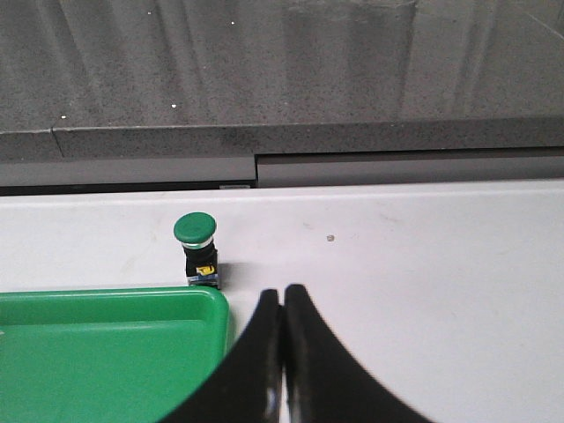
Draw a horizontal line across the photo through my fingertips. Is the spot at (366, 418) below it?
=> Yes.
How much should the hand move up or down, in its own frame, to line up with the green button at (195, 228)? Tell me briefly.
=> It's 0.090 meters down in the gripper's frame.
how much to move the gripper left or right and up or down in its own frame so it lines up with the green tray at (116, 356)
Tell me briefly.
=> You'd move 0.147 meters left and 0.191 meters down.
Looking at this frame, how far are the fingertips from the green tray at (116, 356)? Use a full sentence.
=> Measured from the fingertips, the green tray at (116, 356) is 0.322 meters away.
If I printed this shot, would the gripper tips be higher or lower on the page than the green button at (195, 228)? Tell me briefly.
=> The gripper tips are lower in the shot.
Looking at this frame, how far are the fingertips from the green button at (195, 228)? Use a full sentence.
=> Measured from the fingertips, the green button at (195, 228) is 0.287 meters away.
